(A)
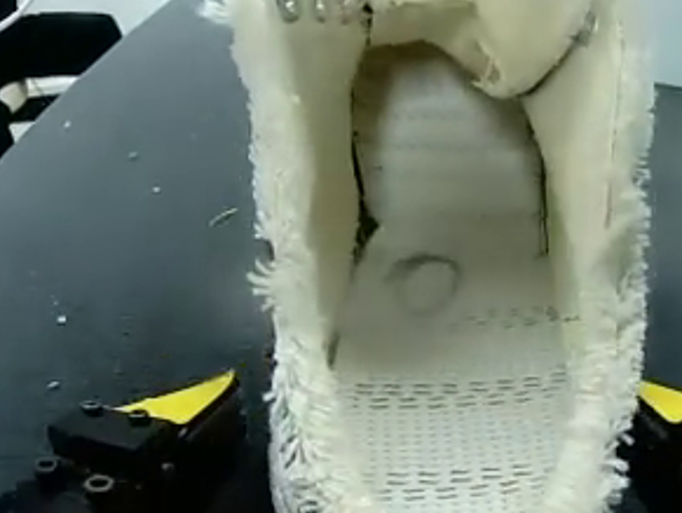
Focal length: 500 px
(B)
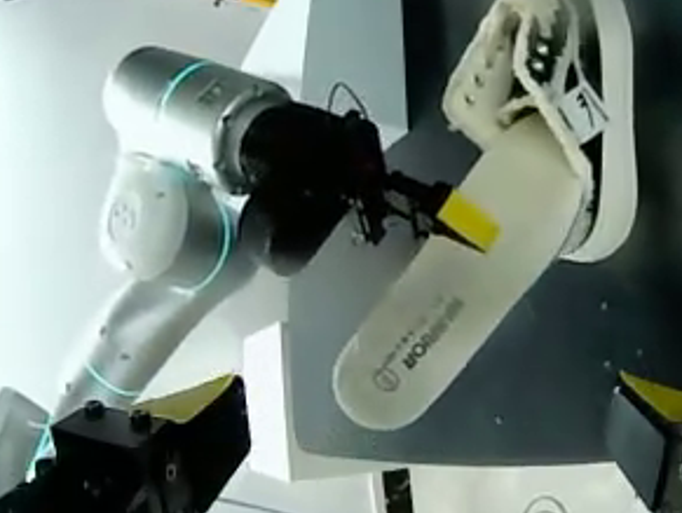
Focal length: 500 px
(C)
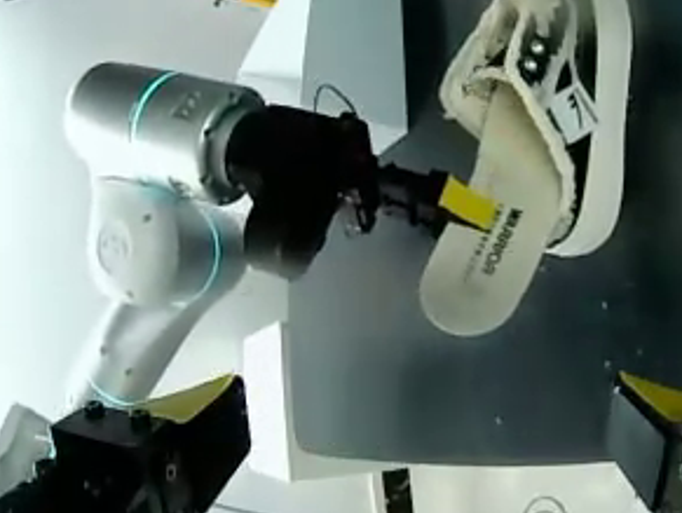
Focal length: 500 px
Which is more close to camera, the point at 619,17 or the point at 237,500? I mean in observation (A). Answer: The point at 619,17
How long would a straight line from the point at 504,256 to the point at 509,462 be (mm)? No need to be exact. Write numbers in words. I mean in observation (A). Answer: Sixty-nine millimetres
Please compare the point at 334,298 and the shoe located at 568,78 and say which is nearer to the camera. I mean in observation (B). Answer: The shoe located at 568,78
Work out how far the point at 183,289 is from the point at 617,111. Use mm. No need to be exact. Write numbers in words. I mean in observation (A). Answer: One hundred thirty-seven millimetres
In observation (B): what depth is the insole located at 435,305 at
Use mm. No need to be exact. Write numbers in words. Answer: Two hundred ninety millimetres
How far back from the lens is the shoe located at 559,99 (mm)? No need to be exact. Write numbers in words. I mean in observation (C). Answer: Two hundred eighty-two millimetres
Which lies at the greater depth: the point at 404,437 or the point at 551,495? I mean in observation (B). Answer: The point at 551,495
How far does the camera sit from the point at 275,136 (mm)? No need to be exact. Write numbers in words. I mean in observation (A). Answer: Ninety-seven millimetres
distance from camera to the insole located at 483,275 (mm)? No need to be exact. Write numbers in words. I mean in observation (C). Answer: Three hundred four millimetres
